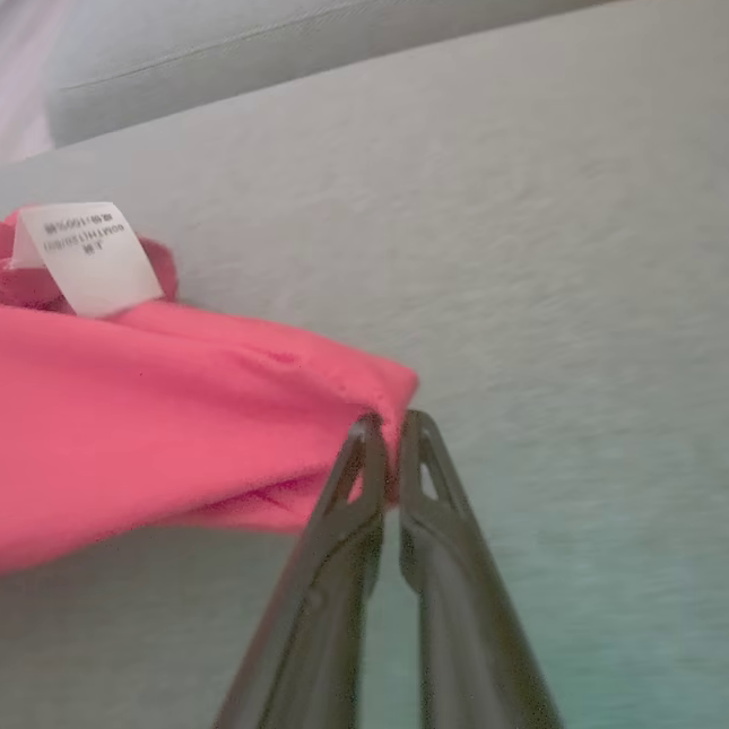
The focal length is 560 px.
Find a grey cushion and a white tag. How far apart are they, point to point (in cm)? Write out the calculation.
Grey cushion: at (703, 214), depth ≈ 19.6 cm
White tag: at (75, 240), depth ≈ 18.5 cm
Difference across the image ≈ 21.7 cm
Depth difference = 19.6 - 18.5 = 1.1 cm
Distance = √(difference across the image² + depth difference²) = √(21.7² + 1.1²) = 21.7 cm
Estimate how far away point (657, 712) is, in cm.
12.6
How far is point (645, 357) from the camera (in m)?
0.170
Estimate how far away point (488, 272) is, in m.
0.200
